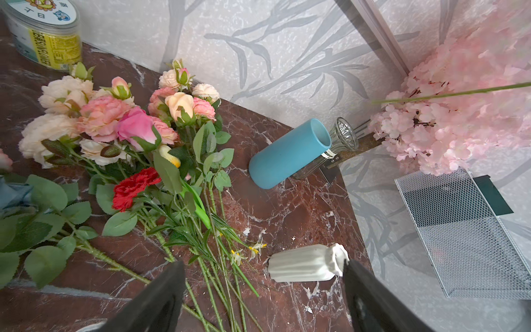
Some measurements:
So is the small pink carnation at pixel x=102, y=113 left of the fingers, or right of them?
left
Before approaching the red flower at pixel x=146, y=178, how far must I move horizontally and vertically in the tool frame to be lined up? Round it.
17 centimeters left; 5 centimeters down
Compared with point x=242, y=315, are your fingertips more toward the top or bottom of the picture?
top
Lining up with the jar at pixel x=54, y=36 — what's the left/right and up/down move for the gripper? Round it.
33 centimeters left; 13 centimeters up
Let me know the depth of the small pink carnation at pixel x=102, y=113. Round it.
26 centimeters
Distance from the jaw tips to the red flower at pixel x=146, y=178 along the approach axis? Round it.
17 centimeters
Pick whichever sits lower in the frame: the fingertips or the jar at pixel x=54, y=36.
the fingertips
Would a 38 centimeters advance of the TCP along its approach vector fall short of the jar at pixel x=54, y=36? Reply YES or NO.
NO
